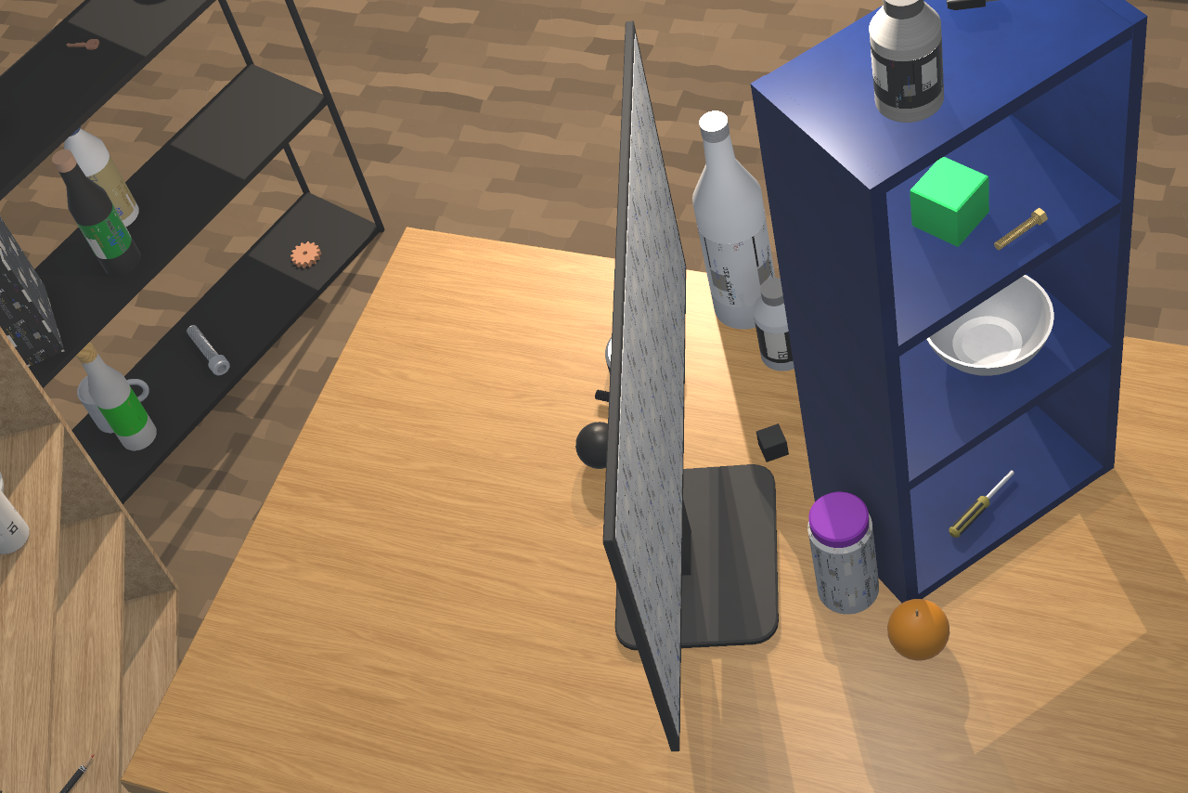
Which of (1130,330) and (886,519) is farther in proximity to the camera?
(1130,330)

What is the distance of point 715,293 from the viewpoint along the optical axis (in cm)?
212.7

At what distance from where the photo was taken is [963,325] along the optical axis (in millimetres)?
1819

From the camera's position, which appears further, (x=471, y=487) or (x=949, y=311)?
(x=471, y=487)

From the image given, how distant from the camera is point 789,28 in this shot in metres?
3.37

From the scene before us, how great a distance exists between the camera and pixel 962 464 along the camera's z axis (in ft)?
6.47

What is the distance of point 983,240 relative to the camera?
1.62 metres

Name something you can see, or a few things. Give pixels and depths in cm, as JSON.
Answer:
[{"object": "bolt", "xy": [1022, 228], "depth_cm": 160.8}, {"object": "monitor", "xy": [654, 448], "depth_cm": 168.2}]

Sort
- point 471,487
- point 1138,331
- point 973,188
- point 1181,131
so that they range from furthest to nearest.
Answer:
point 1181,131 > point 1138,331 > point 471,487 > point 973,188

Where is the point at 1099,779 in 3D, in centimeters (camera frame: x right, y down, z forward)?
(47.6, 36.1, 175.3)

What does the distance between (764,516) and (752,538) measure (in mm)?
29

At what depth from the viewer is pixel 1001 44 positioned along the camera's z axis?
4.825ft

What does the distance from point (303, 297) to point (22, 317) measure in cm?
59.0

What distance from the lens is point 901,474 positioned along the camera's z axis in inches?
67.37

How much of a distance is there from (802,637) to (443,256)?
70.9 cm

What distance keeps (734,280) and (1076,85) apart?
0.58 meters

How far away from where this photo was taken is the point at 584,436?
204.0 centimetres

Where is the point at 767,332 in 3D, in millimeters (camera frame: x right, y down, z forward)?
(192, -70, 2058)
